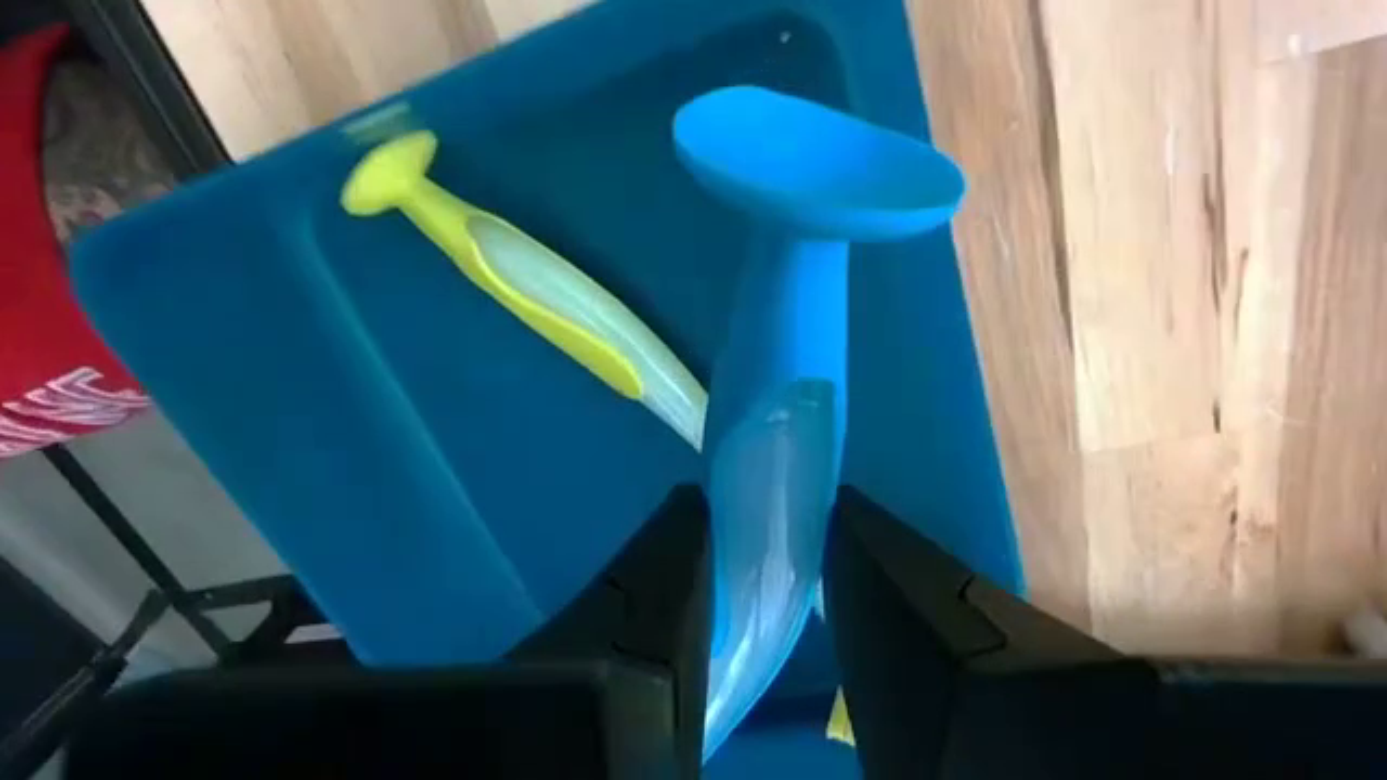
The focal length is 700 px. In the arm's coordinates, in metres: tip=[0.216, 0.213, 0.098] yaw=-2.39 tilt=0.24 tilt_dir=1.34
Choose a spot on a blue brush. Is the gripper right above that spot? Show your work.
Blue brush: at (792, 345)
Where the gripper would land: (774, 508)
Gap right in the image ≈ 0.001 m
Gap up in the image ≈ 0.032 m
Image right, in the arm's axes = (cos(yaw), sin(yaw)) = (cos(-2.39), sin(-2.39)) = (-0.731, -0.683)
Image up, in the arm's axes = (-sin(yaw), cos(yaw)) = (0.683, -0.731)
Move = gap right × image right + gap up × image up = 0.001 × (-0.731, -0.683) + 0.032 × (0.683, -0.731) = (0.021, -0.024) m
Target = tip + move = (0.216, 0.213) + (0.021, -0.024) = (0.237, 0.189) m
Distance to move = √(0.021² + (-0.024)²) = 0.032 m
Lined up (within 0.02 m)? 0.032 ≥ 0.02, so no
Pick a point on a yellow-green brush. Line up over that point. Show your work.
Yellow-green brush: at (532, 274)
Where the gripper would land: (774, 508)
Gap right in the image ≈ -0.076 m
Gap up in the image ≈ 0.005 m
Image right, in the arm's axes = (cos(yaw), sin(yaw)) = (cos(-2.39), sin(-2.39)) = (-0.731, -0.683)
Image up, in the arm's axes = (-sin(yaw), cos(yaw)) = (0.683, -0.731)
Move = gap right × image right + gap up × image up = -0.076 × (-0.731, -0.683) + 0.005 × (0.683, -0.731) = (0.059, 0.048) m
Target = tip + move = (0.216, 0.213) + (0.059, 0.048) = (0.275, 0.261) m
Distance to move = √(0.059² + 0.048²) = 0.076 m
Lined up before moving (within 0.02 m)? 0.076 ≥ 0.02, so no
